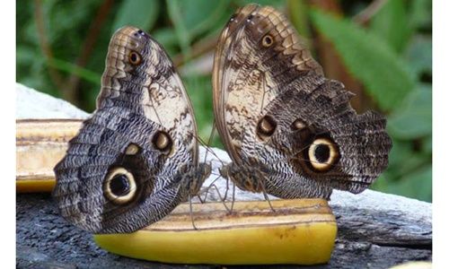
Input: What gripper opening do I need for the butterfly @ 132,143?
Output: About 6.2 centimeters, judging by the image.
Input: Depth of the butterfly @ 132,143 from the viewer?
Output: Close to 81.2 centimeters.
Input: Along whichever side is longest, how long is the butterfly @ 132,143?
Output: Somewhere around 9.0 centimeters.
